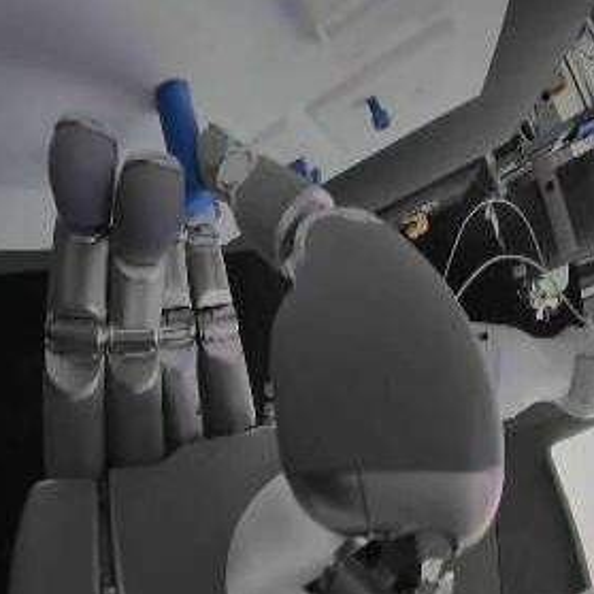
How much distance separates the camera from the surface at column 467, row 1? [mm] A rough figure will do. Format: JSON

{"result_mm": 123}

Camera-to-small blue plastic peg at column 177, row 133 range? [mm] A rough figure will do. Format: JSON

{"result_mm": 100}

Depth estimate for the surface at column 341, row 165, please. [mm] A rough figure will do. Format: JSON

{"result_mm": 311}

From the camera, how far is the surface at column 324, row 171? [mm] A rough figure will do. Format: JSON

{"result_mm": 308}

Estimate how far from the lens the surface at column 13, row 103 is. [mm] A rough figure will do. Format: JSON

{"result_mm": 65}

